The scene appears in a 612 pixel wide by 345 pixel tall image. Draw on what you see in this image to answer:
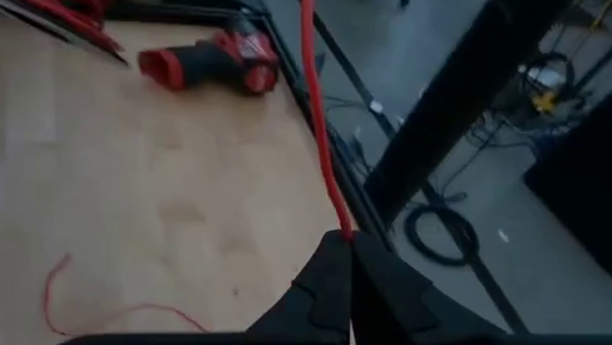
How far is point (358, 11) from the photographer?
2688 mm

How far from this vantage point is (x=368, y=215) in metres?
0.47

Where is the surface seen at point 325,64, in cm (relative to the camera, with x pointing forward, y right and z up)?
(218.5, 10.6, 57.6)

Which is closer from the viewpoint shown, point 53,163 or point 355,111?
point 53,163

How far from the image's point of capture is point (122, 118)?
469 mm

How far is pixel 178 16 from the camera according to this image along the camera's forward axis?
24.13 inches

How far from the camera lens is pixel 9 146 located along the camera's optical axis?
0.40 m

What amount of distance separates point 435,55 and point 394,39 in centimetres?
29.4

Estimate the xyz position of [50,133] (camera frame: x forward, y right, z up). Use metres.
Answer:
(0.428, -0.268, 0.041)

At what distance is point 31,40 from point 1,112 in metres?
0.13

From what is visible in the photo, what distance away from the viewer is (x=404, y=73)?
2364 millimetres

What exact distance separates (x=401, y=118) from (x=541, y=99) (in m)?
0.78

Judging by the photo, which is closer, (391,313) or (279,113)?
(391,313)

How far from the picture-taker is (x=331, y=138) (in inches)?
21.03

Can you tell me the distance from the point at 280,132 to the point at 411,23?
260.9 centimetres

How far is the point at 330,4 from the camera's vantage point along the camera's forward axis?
8.634ft

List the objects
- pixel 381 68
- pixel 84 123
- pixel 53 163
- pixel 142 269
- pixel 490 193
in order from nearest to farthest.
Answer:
1. pixel 142 269
2. pixel 53 163
3. pixel 84 123
4. pixel 490 193
5. pixel 381 68

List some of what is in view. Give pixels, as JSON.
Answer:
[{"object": "single strand", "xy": [312, 89]}, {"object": "cord", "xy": [339, 205]}]
